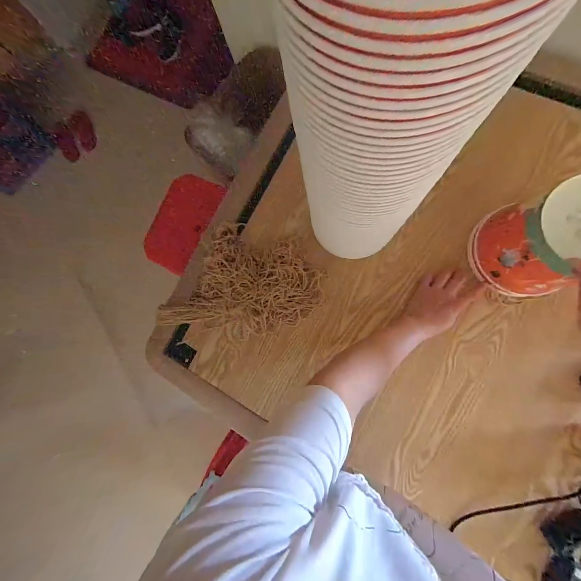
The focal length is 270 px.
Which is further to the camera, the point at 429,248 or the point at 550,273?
the point at 429,248

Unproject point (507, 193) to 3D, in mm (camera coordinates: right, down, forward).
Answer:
(414, -186, 512)

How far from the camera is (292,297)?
0.516 meters

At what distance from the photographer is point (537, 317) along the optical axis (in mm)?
469

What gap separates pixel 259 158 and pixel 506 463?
0.756 meters

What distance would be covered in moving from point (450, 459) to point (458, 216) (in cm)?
44.6

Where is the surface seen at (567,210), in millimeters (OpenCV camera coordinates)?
(359, -104, 347)

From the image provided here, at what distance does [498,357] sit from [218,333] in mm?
526

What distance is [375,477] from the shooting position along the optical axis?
477mm

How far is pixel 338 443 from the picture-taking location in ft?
0.881

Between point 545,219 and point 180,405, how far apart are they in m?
0.644

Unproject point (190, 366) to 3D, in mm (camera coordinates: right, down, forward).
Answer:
(-208, 158, 555)

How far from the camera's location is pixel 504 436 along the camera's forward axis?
469mm

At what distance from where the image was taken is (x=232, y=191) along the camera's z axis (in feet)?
1.877

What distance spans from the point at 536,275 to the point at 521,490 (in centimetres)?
37.3

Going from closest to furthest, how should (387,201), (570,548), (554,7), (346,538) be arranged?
(554,7)
(346,538)
(387,201)
(570,548)

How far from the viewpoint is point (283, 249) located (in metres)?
0.519

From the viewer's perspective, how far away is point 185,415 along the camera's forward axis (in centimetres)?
52.2

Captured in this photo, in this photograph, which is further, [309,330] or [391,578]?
[309,330]

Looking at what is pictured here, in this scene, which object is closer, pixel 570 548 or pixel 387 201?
pixel 387 201

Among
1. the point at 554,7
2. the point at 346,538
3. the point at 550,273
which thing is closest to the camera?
the point at 554,7

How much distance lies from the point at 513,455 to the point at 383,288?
0.359m

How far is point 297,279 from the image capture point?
1.682 ft
